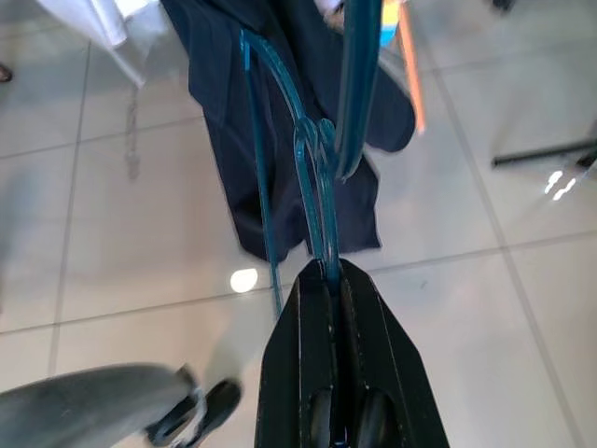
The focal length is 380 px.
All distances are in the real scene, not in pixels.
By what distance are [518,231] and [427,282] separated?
229mm

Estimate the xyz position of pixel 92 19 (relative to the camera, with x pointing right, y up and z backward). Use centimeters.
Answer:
(-26.0, 25.2, -46.8)

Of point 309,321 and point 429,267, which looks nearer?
point 309,321

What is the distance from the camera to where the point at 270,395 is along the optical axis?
6.5cm

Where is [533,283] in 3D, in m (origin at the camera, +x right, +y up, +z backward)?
(0.504, -0.139, -0.796)

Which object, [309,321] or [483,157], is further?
[483,157]

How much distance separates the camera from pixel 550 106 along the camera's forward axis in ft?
2.904

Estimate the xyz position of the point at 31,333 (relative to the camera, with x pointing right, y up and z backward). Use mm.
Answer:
(-660, -284, -913)

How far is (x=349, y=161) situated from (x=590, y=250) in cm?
94.3

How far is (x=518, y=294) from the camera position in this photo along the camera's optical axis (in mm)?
795

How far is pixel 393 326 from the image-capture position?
7.6 cm

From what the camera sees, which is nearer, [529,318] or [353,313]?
[353,313]

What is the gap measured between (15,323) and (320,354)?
114.6cm

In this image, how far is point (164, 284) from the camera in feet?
2.974

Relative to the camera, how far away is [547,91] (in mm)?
902

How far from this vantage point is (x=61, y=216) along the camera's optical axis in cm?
106.6

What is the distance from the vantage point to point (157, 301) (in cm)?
88.8

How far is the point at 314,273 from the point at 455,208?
861 mm

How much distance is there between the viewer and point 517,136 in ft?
2.895

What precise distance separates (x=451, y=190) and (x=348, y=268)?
0.872m
